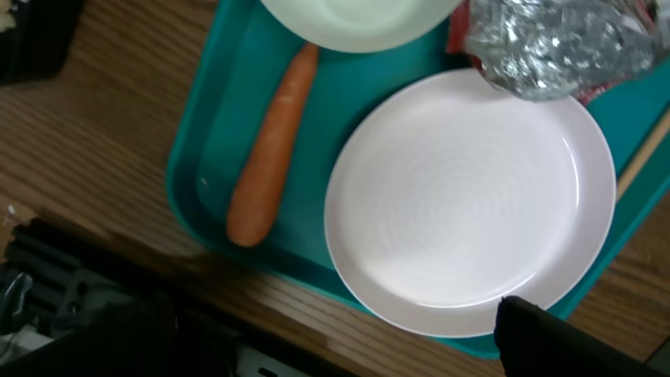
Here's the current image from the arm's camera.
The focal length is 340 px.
Suppose the robot spins its wrist half a turn around the camera's viewing axis. Would the orange carrot then appear left or right of the creased silver foil wrapper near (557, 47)?

right

Horizontally speaking, is the creased silver foil wrapper between the orange carrot and the right edge of the image?

yes

Sliding a ruler held flat across the picture from its bottom edge upward, which of the creased silver foil wrapper or the orange carrot does the ruler reach first?

the orange carrot

